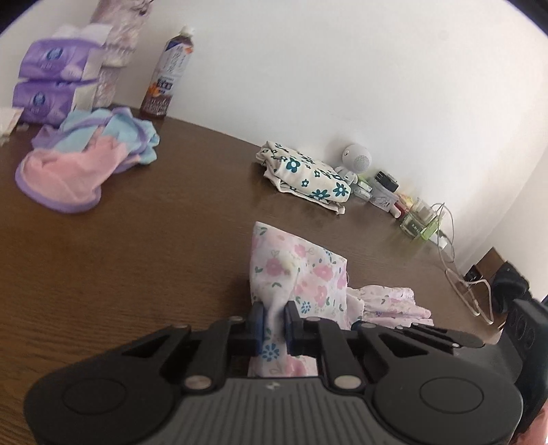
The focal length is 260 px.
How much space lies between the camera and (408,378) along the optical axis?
56 mm

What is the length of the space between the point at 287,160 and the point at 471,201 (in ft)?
3.519

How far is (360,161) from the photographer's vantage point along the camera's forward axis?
630mm

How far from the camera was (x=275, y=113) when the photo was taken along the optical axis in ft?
1.855

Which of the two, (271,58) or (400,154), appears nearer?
(271,58)

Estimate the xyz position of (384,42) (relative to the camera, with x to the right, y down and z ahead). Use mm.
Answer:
(291, -542, 456)

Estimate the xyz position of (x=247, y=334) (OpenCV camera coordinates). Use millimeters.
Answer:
(-11, 35, 99)

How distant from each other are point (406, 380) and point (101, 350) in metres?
0.160

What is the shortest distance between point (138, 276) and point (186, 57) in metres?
0.454

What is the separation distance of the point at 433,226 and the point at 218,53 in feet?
2.717

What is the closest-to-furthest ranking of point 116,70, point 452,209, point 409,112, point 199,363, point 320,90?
1. point 199,363
2. point 116,70
3. point 320,90
4. point 409,112
5. point 452,209

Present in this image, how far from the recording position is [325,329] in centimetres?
9.3

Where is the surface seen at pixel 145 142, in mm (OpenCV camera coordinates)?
(-176, -145, 295)

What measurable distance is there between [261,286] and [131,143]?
25.2 cm

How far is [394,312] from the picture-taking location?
10.33 inches

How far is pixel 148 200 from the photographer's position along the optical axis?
24.9cm

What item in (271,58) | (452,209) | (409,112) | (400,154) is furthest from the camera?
(452,209)

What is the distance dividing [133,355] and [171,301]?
11.2 cm

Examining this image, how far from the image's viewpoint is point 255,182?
0.412m

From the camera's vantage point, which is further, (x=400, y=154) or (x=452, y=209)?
(x=452, y=209)

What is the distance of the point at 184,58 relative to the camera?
377mm

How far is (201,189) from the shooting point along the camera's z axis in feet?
1.039

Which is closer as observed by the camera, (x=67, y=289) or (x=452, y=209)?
(x=67, y=289)
